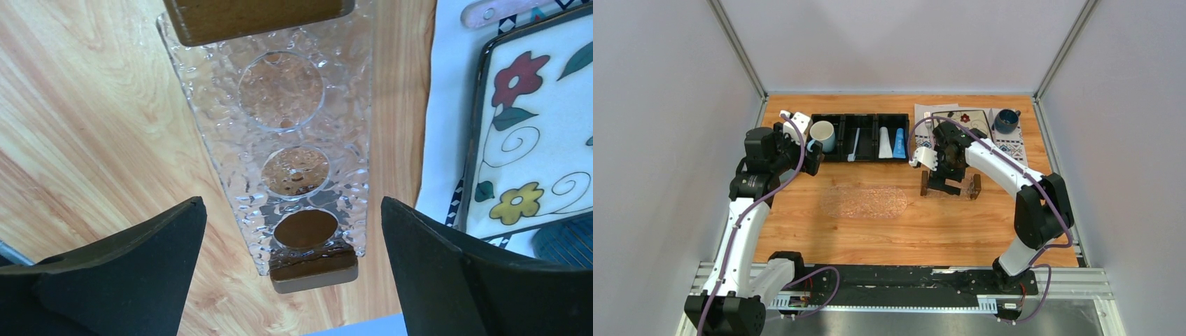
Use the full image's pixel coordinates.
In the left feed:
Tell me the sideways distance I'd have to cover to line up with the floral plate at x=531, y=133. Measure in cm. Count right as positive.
18.8
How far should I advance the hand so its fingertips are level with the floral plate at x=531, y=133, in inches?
3.3
